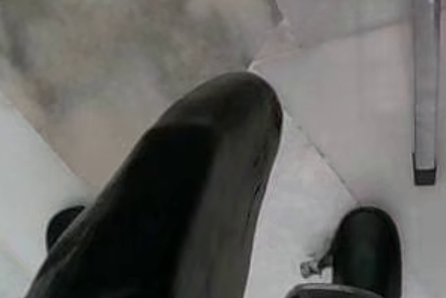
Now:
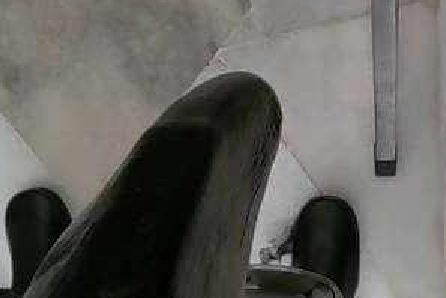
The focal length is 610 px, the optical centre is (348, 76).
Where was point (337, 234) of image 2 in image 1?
[377, 245]
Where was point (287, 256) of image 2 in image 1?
[328, 269]
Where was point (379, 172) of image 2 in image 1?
[418, 181]
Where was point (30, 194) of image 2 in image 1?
[70, 213]
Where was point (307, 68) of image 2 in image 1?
[341, 78]
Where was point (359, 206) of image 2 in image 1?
[399, 217]
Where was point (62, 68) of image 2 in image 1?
[97, 86]
